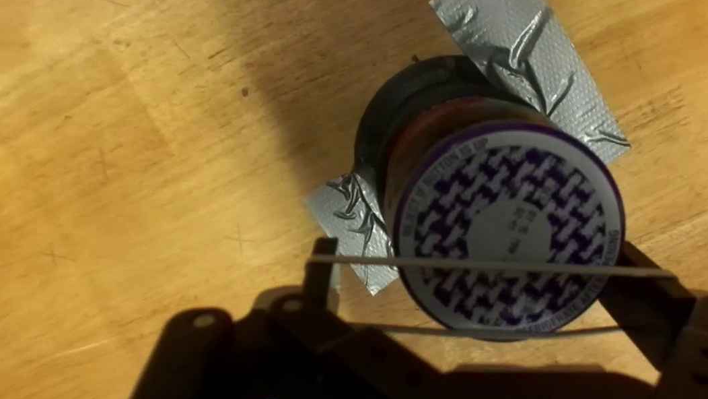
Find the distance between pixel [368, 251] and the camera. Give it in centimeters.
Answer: 28.9 centimetres.
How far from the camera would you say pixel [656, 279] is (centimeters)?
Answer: 12.8 centimetres.
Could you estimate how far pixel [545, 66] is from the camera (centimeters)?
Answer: 25.4 centimetres.
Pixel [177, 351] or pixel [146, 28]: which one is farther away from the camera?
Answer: Pixel [146, 28].
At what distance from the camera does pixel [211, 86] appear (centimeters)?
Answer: 27.1 centimetres.
